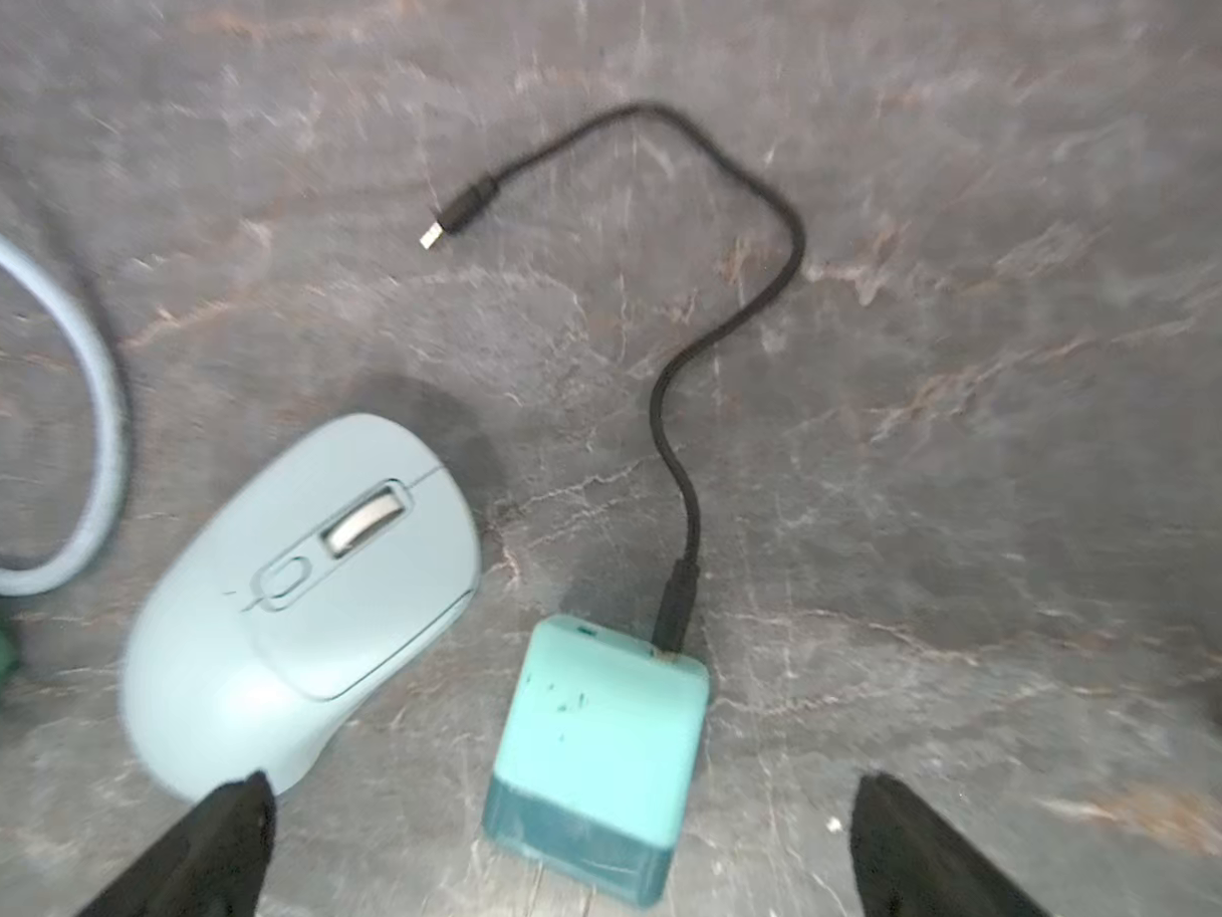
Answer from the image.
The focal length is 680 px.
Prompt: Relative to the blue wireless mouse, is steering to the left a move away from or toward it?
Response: toward

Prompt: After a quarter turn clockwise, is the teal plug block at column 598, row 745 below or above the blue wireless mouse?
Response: below

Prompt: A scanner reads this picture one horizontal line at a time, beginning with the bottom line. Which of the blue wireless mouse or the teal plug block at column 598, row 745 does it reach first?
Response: the teal plug block

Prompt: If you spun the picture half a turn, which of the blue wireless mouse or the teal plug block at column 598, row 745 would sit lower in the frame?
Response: the blue wireless mouse

